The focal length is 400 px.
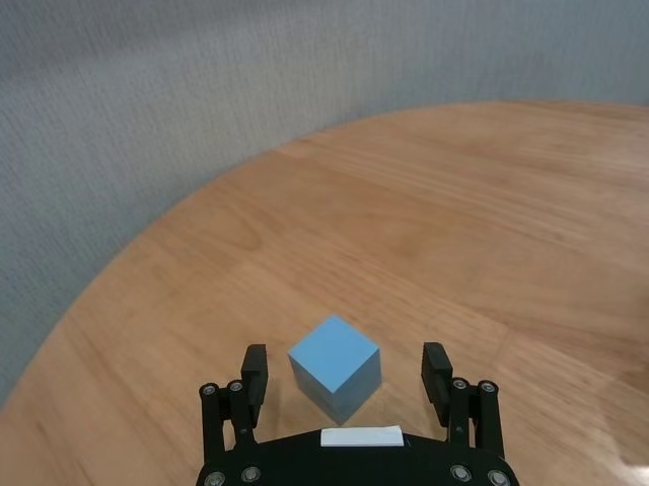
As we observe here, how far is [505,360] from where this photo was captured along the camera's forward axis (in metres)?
0.20

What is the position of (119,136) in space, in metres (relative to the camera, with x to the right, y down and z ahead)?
(-0.161, -0.089, 0.318)

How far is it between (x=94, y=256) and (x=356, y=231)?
0.788 feet

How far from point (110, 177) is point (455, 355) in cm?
29.8

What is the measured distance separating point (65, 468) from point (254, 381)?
11.2 centimetres

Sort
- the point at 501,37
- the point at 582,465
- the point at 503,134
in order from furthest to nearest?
the point at 501,37 → the point at 503,134 → the point at 582,465

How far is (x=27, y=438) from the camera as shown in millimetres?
197

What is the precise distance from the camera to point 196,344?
228 mm

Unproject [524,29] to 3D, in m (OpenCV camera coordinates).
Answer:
(0.272, -0.288, 0.522)

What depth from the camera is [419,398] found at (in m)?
0.19

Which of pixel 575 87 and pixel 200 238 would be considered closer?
pixel 200 238

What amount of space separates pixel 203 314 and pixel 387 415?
0.414 ft

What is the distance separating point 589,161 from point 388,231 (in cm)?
17.7

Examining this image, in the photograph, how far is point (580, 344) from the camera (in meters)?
0.20

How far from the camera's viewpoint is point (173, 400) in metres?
0.20

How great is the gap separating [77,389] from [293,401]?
0.397 feet

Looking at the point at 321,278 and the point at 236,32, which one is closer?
the point at 321,278

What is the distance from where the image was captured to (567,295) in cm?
22.0

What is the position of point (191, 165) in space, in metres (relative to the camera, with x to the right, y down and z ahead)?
(-0.118, -0.075, 0.364)

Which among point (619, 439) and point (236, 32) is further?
point (236, 32)

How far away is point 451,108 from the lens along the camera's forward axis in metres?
0.41

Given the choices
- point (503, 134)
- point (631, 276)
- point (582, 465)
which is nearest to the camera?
point (582, 465)

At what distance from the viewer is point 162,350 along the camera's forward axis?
228 mm
